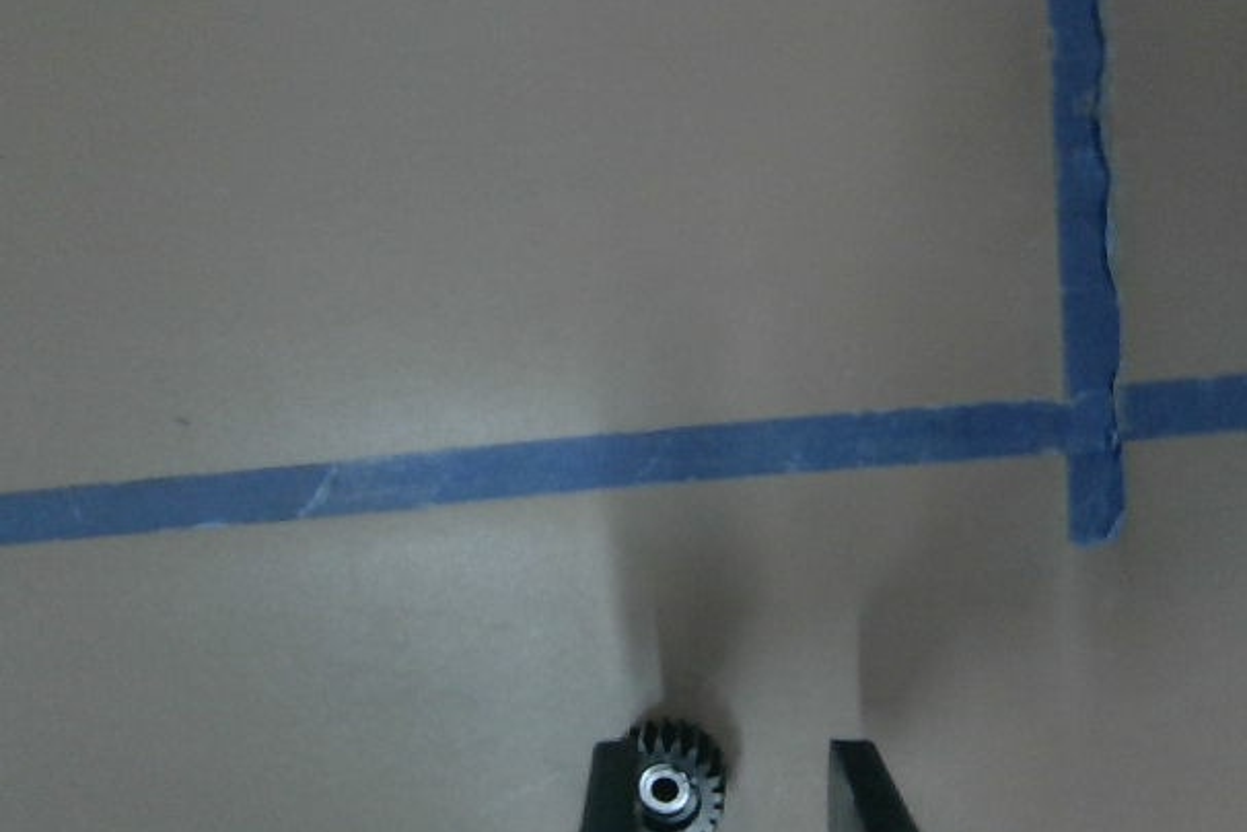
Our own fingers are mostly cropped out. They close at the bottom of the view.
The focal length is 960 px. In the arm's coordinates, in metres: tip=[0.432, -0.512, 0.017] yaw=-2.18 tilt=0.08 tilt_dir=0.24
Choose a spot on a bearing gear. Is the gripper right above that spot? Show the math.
Bearing gear: pixel (680, 779)
Going straight down, the gripper lands at: (732, 756)
Error right in the picture ≈ -0.009 m
Error up in the picture ≈ -0.003 m
Picture right, in the arm's axes = (cos(yaw), sin(yaw)) = (cos(-2.18), sin(-2.18)) = (-0.572, -0.820)
Picture up, in the arm's axes = (-sin(yaw), cos(yaw)) = (0.820, -0.572)
Move = error right × picture right + error up × picture up = -0.009 × (-0.572, -0.820) + (-0.003) × (0.820, -0.572) = (0.003, 0.009) m
Target = tip + move = (0.432, -0.512) + (0.003, 0.009) = (0.435, -0.503) m
Distance to move = √(0.003² + 0.009²) = 0.009 m
Lined up (within 0.02 m)? 0.009 < 0.02, so yes
